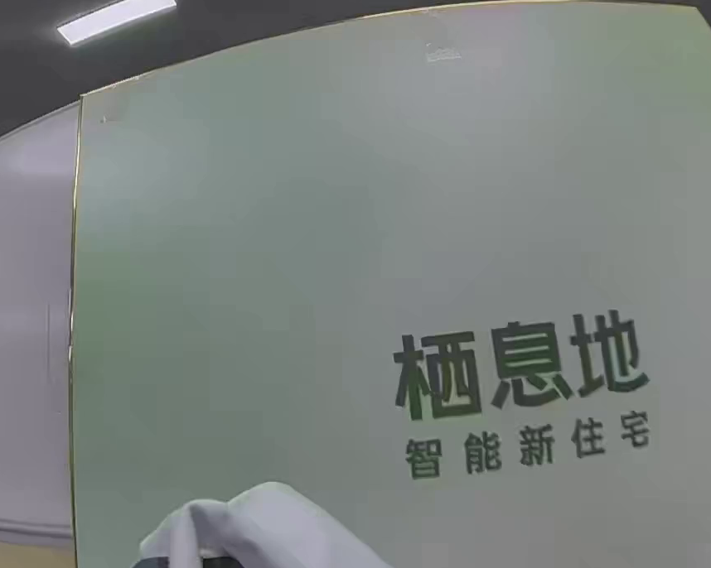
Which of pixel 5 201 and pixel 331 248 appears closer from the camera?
pixel 331 248

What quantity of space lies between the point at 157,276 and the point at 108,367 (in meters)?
0.14

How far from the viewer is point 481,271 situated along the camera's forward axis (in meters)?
0.55

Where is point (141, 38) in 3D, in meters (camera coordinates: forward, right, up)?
(4.241, -1.997, 2.691)

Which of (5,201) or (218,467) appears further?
(5,201)

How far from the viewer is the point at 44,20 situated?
139.16 inches

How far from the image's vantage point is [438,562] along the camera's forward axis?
45.5cm

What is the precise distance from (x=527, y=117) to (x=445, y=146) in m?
0.13

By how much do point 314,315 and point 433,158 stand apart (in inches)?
9.93

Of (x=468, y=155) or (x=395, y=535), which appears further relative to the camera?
(x=468, y=155)

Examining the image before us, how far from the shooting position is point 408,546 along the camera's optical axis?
46.2 cm

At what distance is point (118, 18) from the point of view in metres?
3.90

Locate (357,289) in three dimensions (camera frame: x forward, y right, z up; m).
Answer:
(0.553, 0.003, -0.006)

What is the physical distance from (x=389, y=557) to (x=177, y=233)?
0.48 metres

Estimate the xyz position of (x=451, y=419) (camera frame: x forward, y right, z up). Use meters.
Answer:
(0.504, 0.110, -0.141)

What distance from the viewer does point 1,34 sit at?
11.194ft

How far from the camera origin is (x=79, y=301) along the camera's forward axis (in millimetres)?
570

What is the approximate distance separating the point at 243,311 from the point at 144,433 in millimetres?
195

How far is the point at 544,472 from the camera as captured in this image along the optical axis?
18.95 inches

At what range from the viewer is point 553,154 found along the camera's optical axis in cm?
59.4

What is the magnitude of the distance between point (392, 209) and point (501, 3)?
0.43 metres
